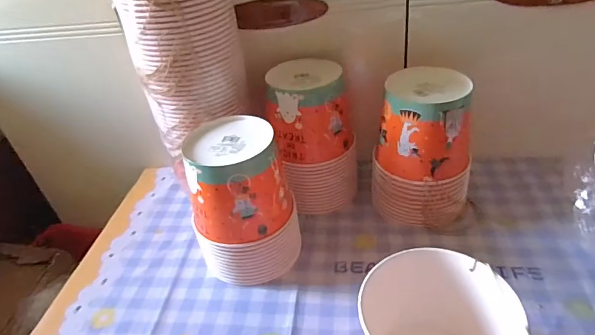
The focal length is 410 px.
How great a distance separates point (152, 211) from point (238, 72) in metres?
0.35

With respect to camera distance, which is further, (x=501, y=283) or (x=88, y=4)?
(x=88, y=4)

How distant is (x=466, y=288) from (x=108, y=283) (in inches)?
21.64

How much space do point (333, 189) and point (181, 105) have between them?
307 millimetres

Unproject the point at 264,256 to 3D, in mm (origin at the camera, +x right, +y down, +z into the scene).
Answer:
(-51, 137, 627)

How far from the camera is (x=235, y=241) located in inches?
23.54

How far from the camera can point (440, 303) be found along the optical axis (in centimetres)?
48.9

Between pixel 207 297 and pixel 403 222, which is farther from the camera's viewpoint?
pixel 403 222

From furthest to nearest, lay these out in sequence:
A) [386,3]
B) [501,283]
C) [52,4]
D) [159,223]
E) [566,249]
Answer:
1. [52,4]
2. [386,3]
3. [159,223]
4. [566,249]
5. [501,283]

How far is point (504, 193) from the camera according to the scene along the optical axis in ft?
2.46

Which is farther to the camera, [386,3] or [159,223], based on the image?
[386,3]

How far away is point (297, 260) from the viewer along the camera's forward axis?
0.67 metres

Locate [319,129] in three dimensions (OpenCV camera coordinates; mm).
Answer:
(36, -63, 680)

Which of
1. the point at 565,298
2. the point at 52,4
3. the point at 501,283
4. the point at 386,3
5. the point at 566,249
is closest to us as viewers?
the point at 501,283

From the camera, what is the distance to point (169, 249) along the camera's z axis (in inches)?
28.67

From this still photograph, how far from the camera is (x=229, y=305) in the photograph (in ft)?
2.02

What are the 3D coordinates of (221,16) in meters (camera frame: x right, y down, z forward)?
(-0.114, -0.226, 0.609)

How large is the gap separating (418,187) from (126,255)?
52.1cm

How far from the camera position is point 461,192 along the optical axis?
0.71 metres

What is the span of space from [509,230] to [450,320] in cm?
28.0

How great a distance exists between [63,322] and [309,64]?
0.57 meters

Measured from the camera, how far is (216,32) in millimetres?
611

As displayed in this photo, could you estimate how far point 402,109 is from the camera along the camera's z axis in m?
0.61
